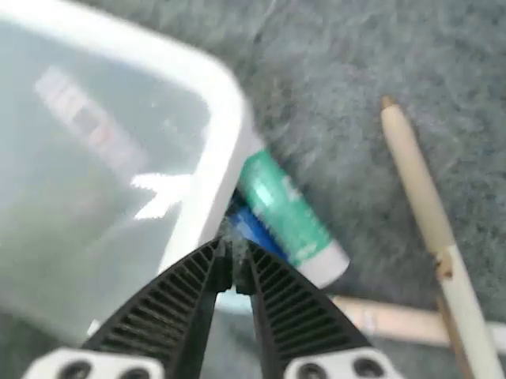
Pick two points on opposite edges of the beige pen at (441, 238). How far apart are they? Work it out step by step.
Real span ≈ 1.2 cm
Endpoints: (425, 244), (452, 234)
Apparent span = √((452 − 425)² + (244 − 234)²) = 29 px
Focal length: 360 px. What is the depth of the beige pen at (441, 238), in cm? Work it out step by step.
Depth = focal length × real span / apparent span = 360 × 1.2 / 29 = 14.9 cm
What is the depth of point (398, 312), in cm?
15.0
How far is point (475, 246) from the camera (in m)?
0.15
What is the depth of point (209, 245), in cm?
12.1
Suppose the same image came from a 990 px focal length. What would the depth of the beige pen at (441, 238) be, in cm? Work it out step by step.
Depth = focal length × real span / apparent span = 990 × 1.2 / 29 = 41.0 cm
